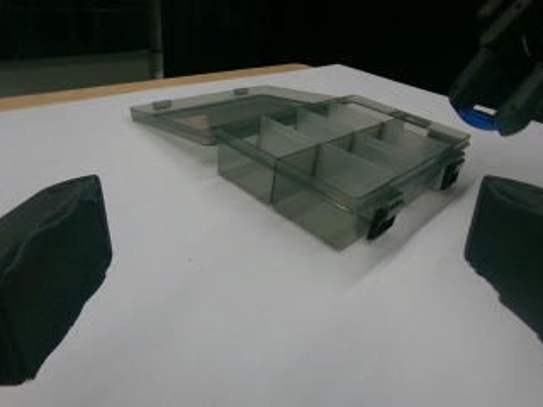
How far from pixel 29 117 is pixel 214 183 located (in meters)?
0.215

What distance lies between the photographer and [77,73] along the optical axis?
1.358 m

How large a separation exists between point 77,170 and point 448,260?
0.918 feet

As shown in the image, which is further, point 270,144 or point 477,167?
point 477,167

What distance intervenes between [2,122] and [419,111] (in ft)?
1.710

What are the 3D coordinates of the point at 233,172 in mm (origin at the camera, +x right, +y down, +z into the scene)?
(-31, -25, 292)

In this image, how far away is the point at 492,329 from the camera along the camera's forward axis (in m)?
0.200

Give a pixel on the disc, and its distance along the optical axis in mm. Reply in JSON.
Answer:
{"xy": [472, 117], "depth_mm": 234}

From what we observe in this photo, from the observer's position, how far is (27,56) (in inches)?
54.69

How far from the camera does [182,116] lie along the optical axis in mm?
391

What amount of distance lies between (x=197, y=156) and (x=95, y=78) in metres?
1.294

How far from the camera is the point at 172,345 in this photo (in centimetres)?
16.6

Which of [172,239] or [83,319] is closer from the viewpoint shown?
[83,319]

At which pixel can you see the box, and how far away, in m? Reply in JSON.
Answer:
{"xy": [336, 160], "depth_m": 0.274}

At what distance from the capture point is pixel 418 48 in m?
1.118

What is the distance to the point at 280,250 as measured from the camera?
235 millimetres

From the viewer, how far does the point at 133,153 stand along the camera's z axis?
321mm

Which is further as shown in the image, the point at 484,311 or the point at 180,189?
the point at 180,189

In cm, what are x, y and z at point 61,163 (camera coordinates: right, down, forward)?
(-16.8, -3.2, 29.0)
